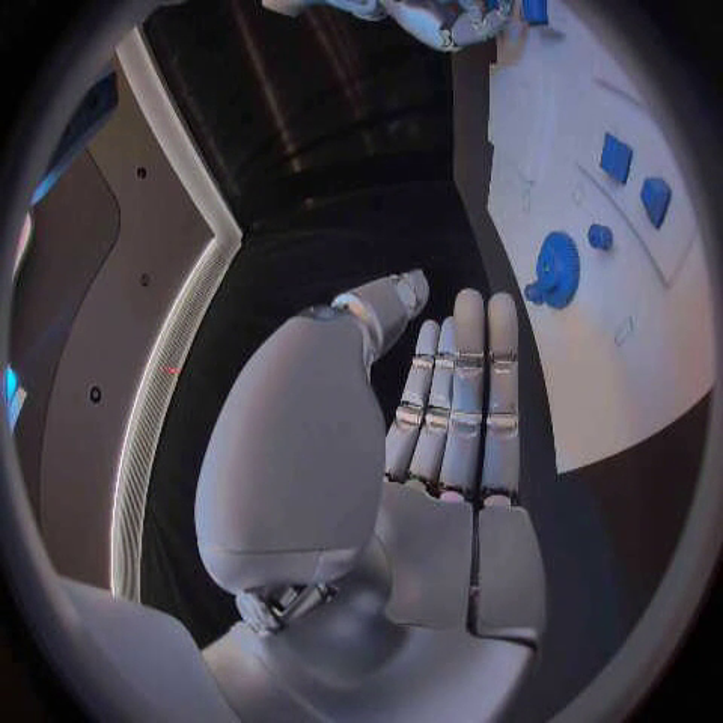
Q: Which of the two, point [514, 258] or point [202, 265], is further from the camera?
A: It would be point [202, 265].
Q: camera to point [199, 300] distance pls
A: It's 1.143 m away.
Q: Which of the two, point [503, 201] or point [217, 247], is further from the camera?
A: point [217, 247]
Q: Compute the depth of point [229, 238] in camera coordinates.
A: About 1.340 m from the camera.
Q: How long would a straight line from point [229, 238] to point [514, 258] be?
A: Close to 1.839 m.
